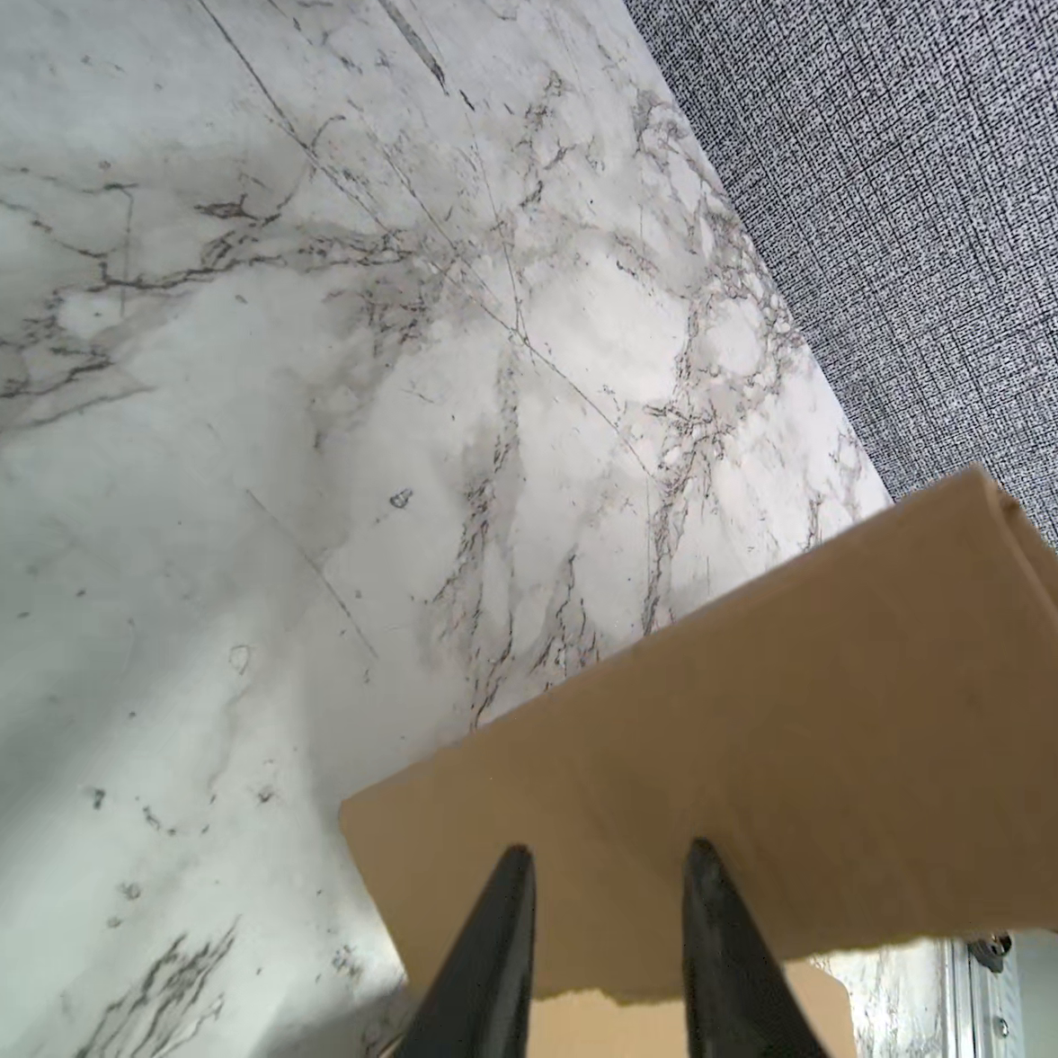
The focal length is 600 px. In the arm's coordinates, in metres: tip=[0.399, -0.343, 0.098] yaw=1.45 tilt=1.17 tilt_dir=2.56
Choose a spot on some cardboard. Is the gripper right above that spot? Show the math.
Cardboard: at (907, 726)
Spot straight below the gripper: (395, 874)
Gap right in the image ≈ 0.008 m
Gap up in the image ≈ 0.015 m
Image right, in the arm's axes = (cos(yaw), sin(yaw)) = (cos(1.45), sin(1.45)) = (0.121, 0.993)
Image up, in the arm's axes = (-sin(yaw), cos(yaw)) = (-0.993, 0.121)
Move = gap right × image right + gap up × image up = 0.008 × (0.121, 0.993) + 0.015 × (-0.993, 0.121) = (-0.014, 0.010) m
Target = tip + move = (0.399, -0.343) + (-0.014, 0.010) = (0.385, -0.333) m
Distance to move = √((-0.014)² + 0.010²) = 0.017 m
Lined up (within 0.02 m)? 0.017 < 0.02, so yes
